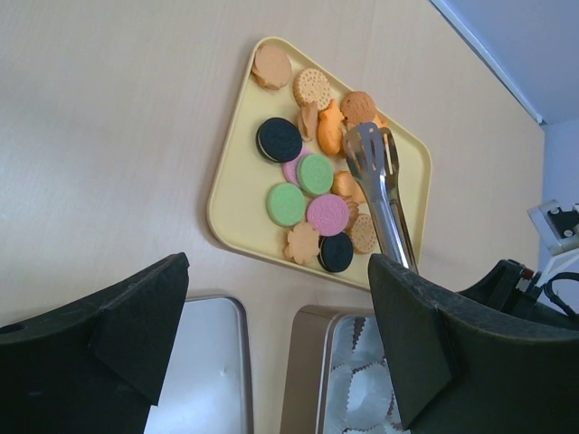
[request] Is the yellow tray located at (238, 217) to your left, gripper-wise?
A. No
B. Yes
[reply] B. Yes
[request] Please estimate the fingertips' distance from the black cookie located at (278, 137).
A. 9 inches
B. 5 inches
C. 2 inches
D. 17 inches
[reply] A. 9 inches
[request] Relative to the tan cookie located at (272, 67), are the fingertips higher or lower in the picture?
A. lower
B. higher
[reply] A. lower
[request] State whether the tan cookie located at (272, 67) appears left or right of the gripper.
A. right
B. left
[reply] B. left
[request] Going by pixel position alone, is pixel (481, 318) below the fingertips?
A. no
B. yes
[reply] B. yes
